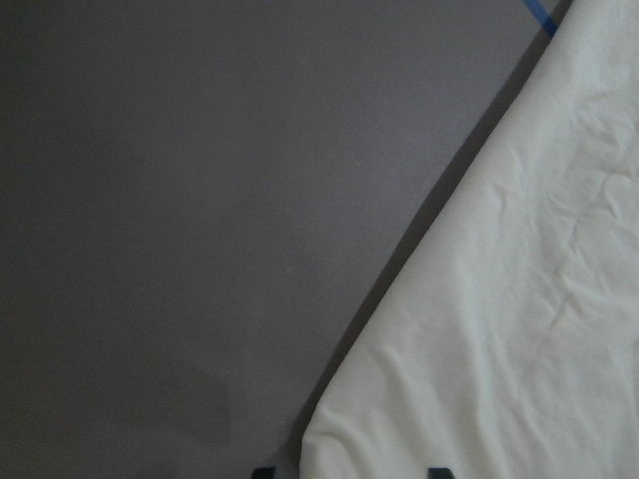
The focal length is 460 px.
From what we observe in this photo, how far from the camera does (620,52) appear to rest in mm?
288

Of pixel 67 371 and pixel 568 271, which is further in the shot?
pixel 568 271

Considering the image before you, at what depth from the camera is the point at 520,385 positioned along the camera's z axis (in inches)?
9.23

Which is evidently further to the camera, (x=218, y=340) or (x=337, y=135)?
(x=337, y=135)

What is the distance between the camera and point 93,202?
158mm

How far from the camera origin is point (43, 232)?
5.96 inches

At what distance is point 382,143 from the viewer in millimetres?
211

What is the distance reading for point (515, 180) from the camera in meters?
0.245

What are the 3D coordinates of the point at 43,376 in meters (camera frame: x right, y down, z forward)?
(-0.089, 0.043, 0.149)

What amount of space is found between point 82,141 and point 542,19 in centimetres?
24.9

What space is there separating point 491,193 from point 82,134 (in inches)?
7.31

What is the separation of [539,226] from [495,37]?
0.338 feet

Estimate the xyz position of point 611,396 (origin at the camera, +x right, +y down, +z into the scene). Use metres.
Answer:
(0.168, 0.089, 0.266)

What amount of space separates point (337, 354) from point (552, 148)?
6.72 inches

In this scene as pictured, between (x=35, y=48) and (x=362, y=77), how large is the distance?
0.127 metres

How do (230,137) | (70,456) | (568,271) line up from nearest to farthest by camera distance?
(70,456)
(230,137)
(568,271)

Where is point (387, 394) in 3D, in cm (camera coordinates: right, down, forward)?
(3.0, 6.7, 20.3)

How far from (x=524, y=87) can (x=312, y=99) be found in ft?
0.423

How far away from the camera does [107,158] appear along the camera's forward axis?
16.1cm

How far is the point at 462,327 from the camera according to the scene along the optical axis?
0.727ft

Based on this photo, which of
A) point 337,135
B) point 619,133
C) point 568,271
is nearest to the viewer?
point 337,135

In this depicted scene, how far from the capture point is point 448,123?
0.229m
